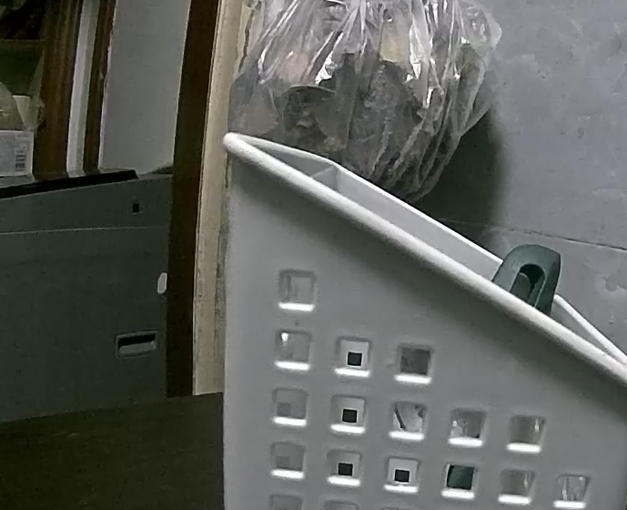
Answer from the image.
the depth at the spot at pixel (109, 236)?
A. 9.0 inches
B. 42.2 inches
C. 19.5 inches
B

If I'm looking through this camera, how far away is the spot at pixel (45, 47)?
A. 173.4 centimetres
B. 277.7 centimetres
A

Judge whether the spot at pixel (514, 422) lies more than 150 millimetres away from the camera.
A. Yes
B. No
B

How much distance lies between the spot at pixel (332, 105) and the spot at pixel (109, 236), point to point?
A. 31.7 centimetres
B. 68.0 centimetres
B

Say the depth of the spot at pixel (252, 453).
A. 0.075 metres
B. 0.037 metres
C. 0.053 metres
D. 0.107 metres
D

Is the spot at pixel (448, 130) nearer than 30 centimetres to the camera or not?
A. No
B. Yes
A

